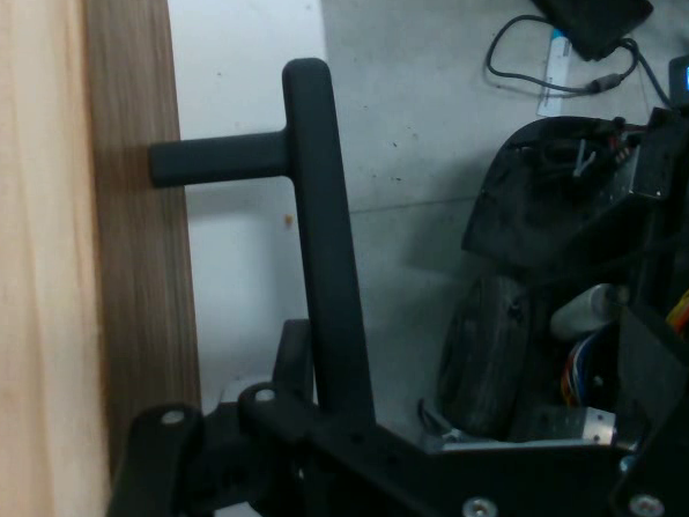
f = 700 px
Question: For this image, determine the depth of the bar at 321,239.
Answer: 18.2 cm.

Question: What's the extra depth of the spot at pixel 420,404 beyond the spot at pixel 32,304?
Answer: 56.8 cm.

Question: Need to know if the spot at pixel 215,355 is further from the camera than the spot at pixel 160,176. Reply YES or NO.
Answer: YES.

Question: Which is more close to camera, the spot at pixel 246,286 or the spot at pixel 447,87?
Answer: The spot at pixel 246,286.

Question: Does the spot at pixel 578,43 fall at a range of less than 40 cm from the camera? Reply YES or NO.
Answer: NO.

